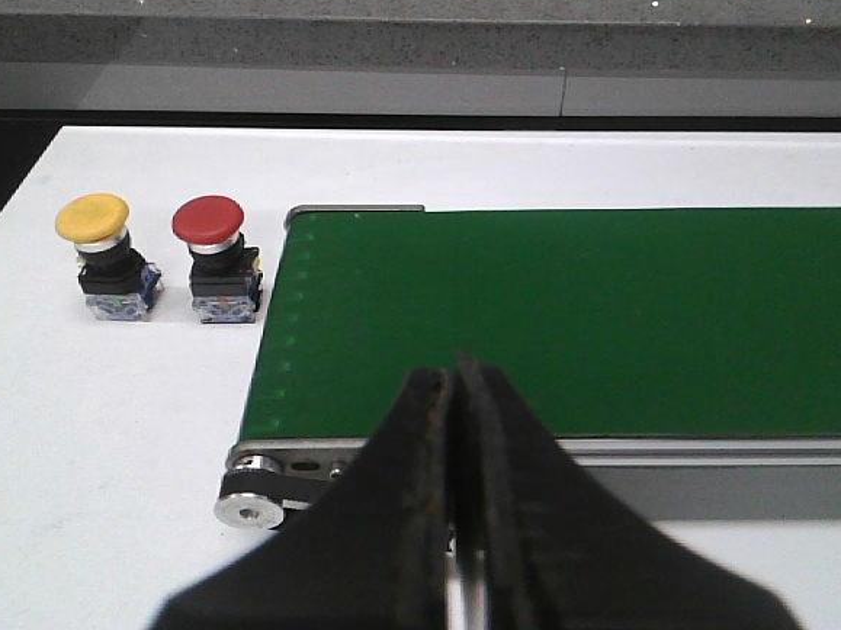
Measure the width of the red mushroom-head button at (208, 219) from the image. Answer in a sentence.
The red mushroom-head button at (208, 219) measures 3.7 centimetres across.
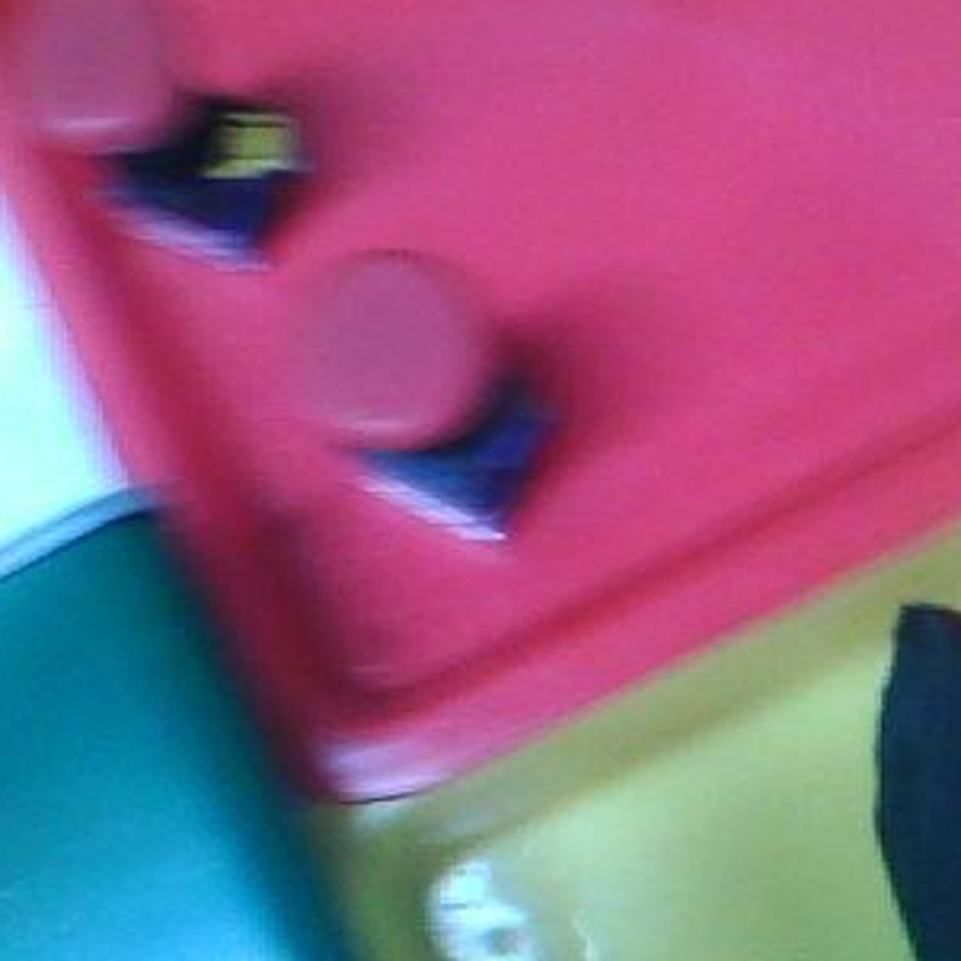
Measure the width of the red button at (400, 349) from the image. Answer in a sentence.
The red button at (400, 349) measures 3.5 centimetres across.
